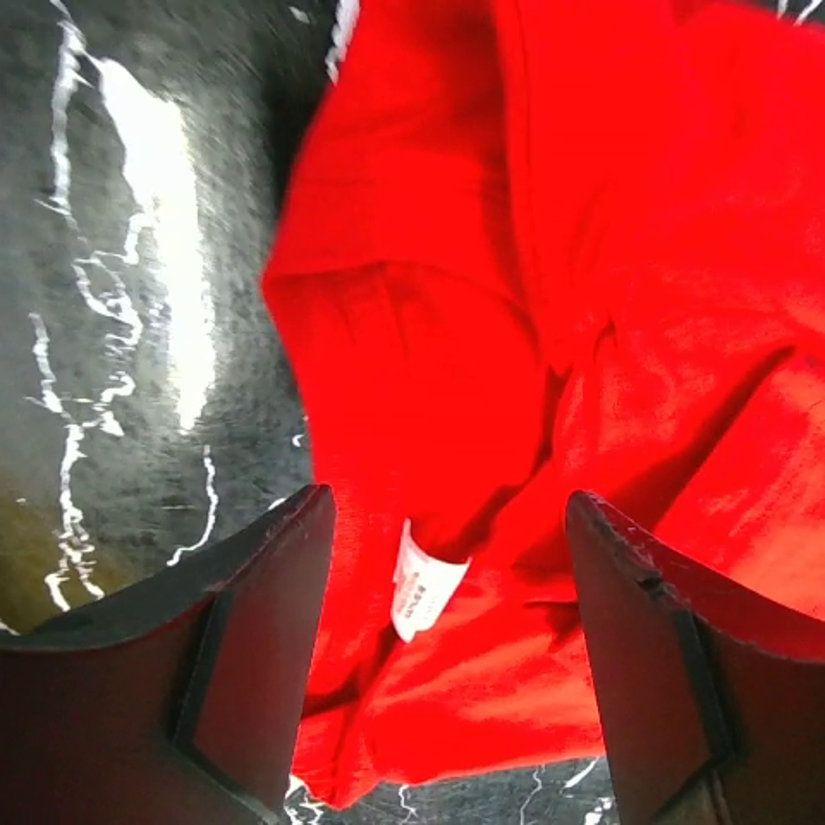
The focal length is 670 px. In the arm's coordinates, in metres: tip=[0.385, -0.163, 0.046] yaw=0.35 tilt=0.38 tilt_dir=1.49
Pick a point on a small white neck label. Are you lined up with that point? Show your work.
Small white neck label: at (427, 580)
Where the gripper would land: (431, 436)
Gap right in the picture: about -0.004 m
Gap up in the picture: about -0.034 m
Picture right, in the arm's axes = (cos(yaw), sin(yaw)) = (cos(0.35), sin(0.35)) = (0.939, 0.343)
Picture up, in the arm's axes = (-sin(yaw), cos(yaw)) = (-0.343, 0.939)
Move = gap right * picture right + gap up * picture up = -0.004 * (0.939, 0.343) + (-0.034) * (-0.343, 0.939) = (0.008, -0.033) m
Target = tip + move = (0.385, -0.163) + (0.008, -0.033) = (0.393, -0.196) m
Distance to move = sqrt(0.008^2 + (-0.033)^2) = 0.034 m
Lined up (within 0.02 m)? 0.034 >= 0.02, so no
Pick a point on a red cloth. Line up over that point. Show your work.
Red cloth: at (664, 256)
Where the gripper would land: (431, 436)
Gap right in the picture: about 0.051 m
Gap up in the picture: about 0.049 m
Picture right, in the arm's axes = (cos(yaw), sin(yaw)) = (cos(0.35), sin(0.35)) = (0.939, 0.343)
Picture up, in the arm's axes = (-sin(yaw), cos(yaw)) = (-0.343, 0.939)
Move = gap right * picture right + gap up * picture up = 0.051 * (0.939, 0.343) + 0.049 * (-0.343, 0.939) = (0.031, 0.064) m
Target = tip + move = (0.385, -0.163) + (0.031, 0.064) = (0.416, -0.099) m
Distance to move = sqrt(0.031^2 + 0.064^2) = 0.071 m
Lined up before moving (within 0.02 m)? 0.071 >= 0.02, so no
